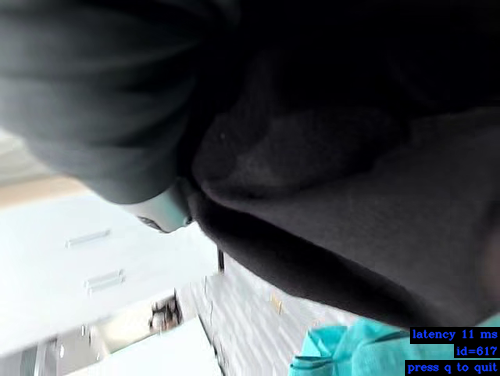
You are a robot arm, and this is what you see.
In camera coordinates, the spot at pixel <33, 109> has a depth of 1.9 inches.
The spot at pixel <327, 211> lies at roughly 2.4 inches from the camera.
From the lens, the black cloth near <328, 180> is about 2.6 inches away.
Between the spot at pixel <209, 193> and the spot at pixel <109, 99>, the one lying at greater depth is the spot at pixel <209, 193>.
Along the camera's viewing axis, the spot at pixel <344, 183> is 2.5 inches out.
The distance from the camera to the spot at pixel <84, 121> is 2.0 inches.
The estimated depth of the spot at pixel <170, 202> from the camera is 3.3 inches.
